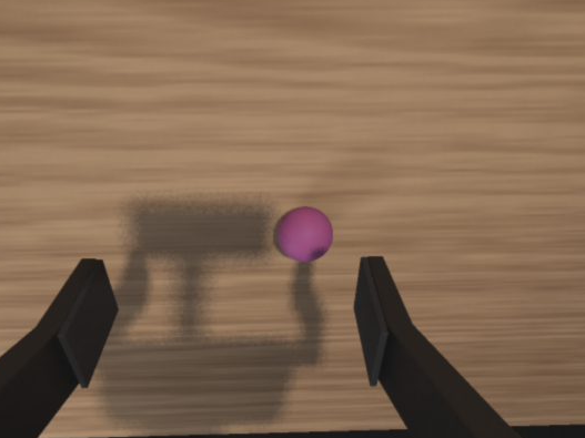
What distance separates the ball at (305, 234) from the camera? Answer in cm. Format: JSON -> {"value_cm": 21}
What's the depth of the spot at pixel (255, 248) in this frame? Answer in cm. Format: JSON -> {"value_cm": 24}
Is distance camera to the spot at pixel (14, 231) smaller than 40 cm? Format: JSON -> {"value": true}
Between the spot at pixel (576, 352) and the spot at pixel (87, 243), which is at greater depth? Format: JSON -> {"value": "spot at pixel (576, 352)"}
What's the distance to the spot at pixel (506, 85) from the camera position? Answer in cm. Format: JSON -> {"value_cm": 20}
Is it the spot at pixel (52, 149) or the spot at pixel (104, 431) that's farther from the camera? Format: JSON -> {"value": "spot at pixel (104, 431)"}
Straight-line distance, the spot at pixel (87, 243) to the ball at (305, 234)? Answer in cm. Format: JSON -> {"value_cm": 12}
